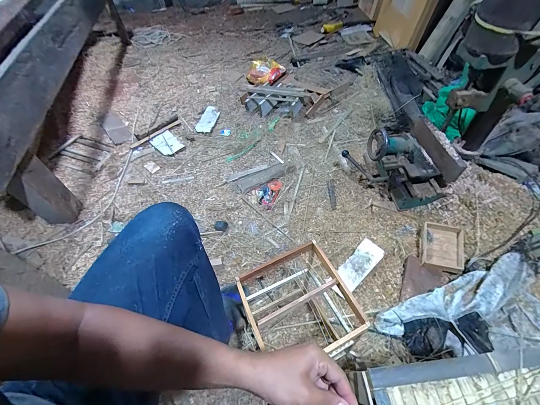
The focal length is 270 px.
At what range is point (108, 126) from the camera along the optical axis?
1.487 metres

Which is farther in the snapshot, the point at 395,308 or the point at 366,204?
the point at 366,204

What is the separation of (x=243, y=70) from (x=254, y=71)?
7.73 inches

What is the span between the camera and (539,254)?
33.90 inches

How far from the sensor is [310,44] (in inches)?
89.59

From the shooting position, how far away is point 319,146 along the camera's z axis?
137.2cm

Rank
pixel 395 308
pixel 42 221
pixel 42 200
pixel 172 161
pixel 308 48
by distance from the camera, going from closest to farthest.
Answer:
pixel 395 308
pixel 42 200
pixel 42 221
pixel 172 161
pixel 308 48

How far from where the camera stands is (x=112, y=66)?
1939 millimetres

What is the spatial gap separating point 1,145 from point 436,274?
1376 millimetres

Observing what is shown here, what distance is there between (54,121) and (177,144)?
595 mm

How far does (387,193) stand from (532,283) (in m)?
0.516

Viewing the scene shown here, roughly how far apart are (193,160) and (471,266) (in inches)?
48.54

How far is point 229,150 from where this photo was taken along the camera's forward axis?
1401mm

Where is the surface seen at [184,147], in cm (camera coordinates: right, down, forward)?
(-45.3, -29.2, 141.9)

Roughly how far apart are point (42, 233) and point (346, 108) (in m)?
1.621

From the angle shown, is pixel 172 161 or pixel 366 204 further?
pixel 172 161

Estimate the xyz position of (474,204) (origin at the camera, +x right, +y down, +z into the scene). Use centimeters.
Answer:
(72.0, 0.7, 94.0)

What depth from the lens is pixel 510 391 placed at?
0.438 meters

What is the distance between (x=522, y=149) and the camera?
1.136 meters

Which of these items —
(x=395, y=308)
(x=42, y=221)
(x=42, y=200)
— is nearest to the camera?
(x=395, y=308)

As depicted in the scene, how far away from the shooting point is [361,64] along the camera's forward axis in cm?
181.5

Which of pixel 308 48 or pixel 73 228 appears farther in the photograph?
pixel 308 48

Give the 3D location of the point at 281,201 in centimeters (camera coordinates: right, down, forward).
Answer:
(4.9, -0.6, 117.0)
